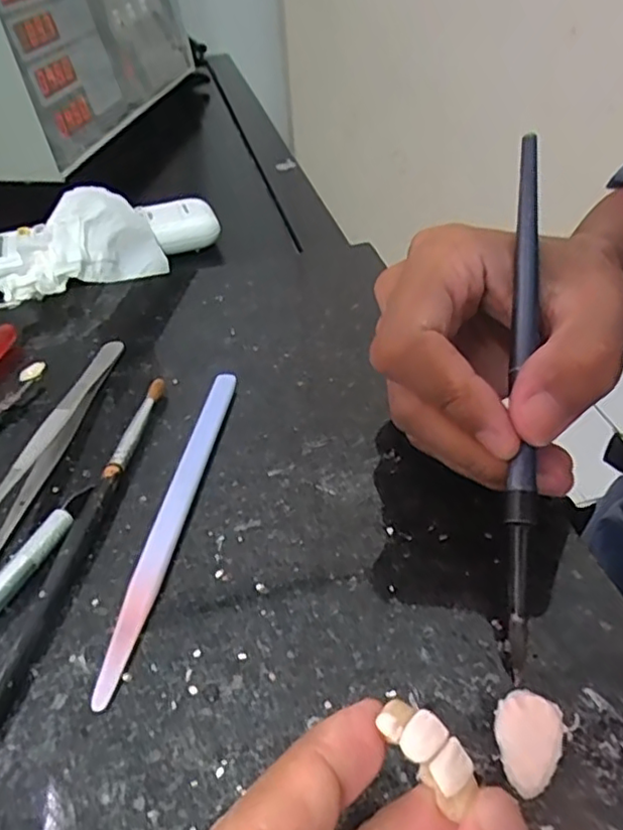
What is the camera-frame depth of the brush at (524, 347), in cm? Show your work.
Opposite edges: (528, 133), (517, 687)
Actual size parallel to the image plane ≈ 16.7 cm
Size in pixels = √((528 − 517)² + (687 − 133)²) = 554 px
Focal length ≈ 640 px
Depth = focal length × actual size / size in pixels = 640 × 16.7 / 554 = 19.3 cm
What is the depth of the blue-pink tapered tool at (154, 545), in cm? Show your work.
Opposite edges: (229, 374), (94, 713)
Actual size parallel to the image plane ≈ 12.5 cm
Size in pixels = √((229 − 94)² + (713 − 374)²) = 365 px
Depth = focal length × actual size / size in pixels = 640 × 12.5 / 365 = 21.9 cm
